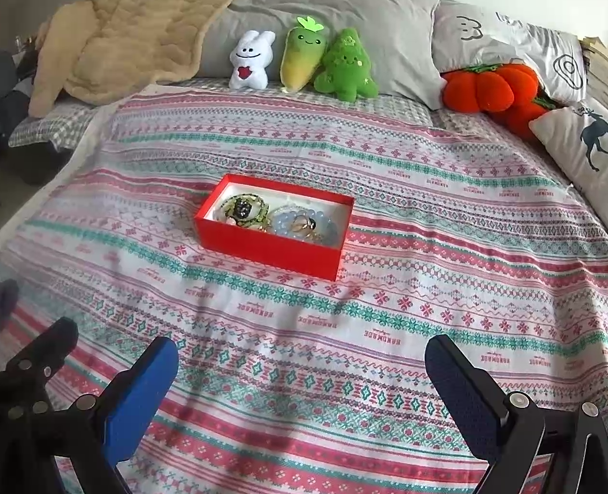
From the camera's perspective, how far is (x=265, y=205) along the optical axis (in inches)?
14.67

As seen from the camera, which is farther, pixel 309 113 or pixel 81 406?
pixel 309 113

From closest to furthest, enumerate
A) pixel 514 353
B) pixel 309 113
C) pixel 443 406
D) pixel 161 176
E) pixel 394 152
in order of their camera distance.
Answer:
pixel 443 406 → pixel 514 353 → pixel 161 176 → pixel 394 152 → pixel 309 113

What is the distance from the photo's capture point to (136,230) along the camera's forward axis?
14.42 inches

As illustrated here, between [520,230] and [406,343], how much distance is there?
1.015 ft

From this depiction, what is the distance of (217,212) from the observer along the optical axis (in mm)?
365

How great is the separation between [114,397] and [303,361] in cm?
22.8

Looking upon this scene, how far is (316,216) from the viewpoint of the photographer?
36.2 centimetres

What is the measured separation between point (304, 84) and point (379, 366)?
0.707 metres

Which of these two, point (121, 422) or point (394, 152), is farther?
point (394, 152)

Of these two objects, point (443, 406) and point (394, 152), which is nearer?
point (443, 406)

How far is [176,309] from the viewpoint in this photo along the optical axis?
304mm

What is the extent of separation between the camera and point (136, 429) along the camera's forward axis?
6.9cm

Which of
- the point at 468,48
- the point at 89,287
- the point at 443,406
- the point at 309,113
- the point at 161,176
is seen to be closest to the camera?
the point at 443,406

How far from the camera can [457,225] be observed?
416mm

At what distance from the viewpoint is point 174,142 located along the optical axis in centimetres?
54.0

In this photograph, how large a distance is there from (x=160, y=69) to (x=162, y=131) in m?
0.371

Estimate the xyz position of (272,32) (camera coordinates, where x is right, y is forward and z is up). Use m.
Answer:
(-0.086, 0.661, 0.593)

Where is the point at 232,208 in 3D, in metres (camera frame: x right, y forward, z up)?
(-0.091, 0.372, 0.050)

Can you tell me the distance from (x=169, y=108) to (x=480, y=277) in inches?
27.83

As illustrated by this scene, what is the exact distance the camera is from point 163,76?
0.670 m

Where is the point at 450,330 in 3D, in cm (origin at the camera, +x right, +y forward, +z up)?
(16.9, 30.2, -9.5)

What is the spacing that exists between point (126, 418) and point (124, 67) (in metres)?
1.071
